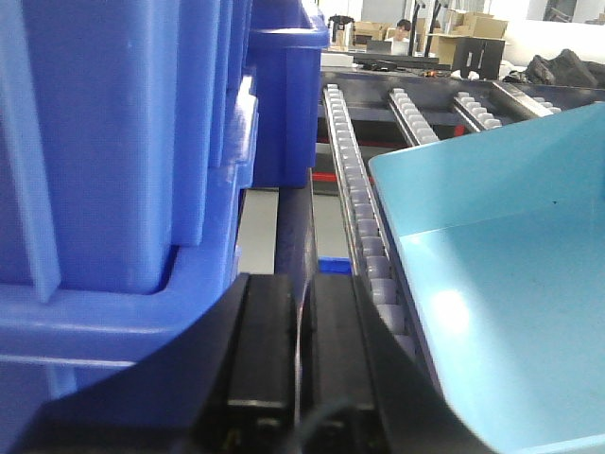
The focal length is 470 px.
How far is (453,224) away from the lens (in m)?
0.50

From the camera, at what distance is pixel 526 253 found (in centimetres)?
44.8

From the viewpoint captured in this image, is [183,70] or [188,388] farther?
[183,70]

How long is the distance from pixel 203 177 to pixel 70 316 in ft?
0.25

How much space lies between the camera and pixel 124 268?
0.17 meters

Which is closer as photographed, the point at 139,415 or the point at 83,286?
the point at 139,415

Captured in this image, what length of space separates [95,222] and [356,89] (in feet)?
3.36

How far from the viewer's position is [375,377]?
0.07 metres

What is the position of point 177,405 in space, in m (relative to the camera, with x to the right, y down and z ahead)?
(-0.015, 0.026, 0.062)

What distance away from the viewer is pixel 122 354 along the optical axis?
162 mm

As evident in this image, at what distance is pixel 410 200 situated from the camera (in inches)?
18.95

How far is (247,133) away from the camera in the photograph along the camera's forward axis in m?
0.33

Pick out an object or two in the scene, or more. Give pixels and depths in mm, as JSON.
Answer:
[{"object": "light blue box", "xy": [510, 284], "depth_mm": 412}]

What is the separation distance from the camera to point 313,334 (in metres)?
0.09

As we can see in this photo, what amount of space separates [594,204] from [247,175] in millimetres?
399

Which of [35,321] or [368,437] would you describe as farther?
[35,321]

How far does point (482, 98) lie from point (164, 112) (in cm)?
109.4

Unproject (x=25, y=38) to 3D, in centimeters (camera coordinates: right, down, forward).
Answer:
(-7.8, -4.9, 13.8)
